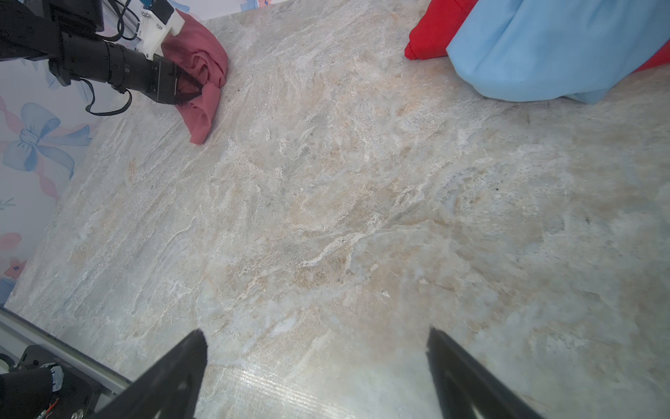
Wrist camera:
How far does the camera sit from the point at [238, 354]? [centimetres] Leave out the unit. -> 29.2
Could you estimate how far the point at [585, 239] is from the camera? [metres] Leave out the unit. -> 0.226
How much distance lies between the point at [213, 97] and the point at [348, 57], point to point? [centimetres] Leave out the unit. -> 26.1
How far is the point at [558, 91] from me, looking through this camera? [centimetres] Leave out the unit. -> 24.0
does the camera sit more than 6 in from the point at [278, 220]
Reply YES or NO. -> YES.
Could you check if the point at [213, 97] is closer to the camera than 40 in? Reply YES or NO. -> YES.
